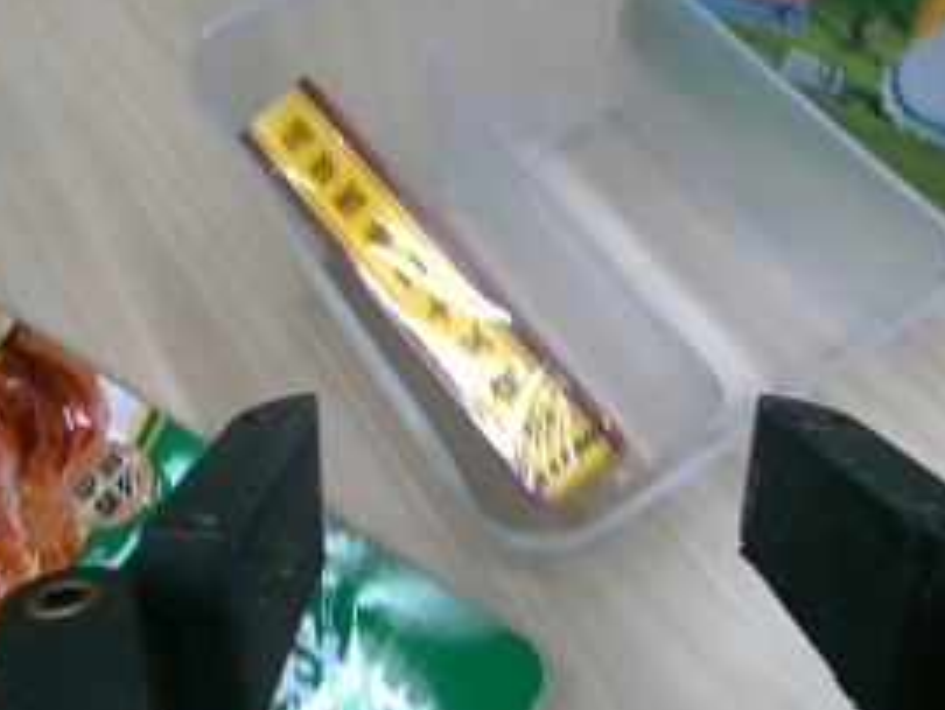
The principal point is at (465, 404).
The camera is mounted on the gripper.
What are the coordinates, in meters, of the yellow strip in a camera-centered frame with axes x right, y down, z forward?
[0.019, 0.009, 0.160]

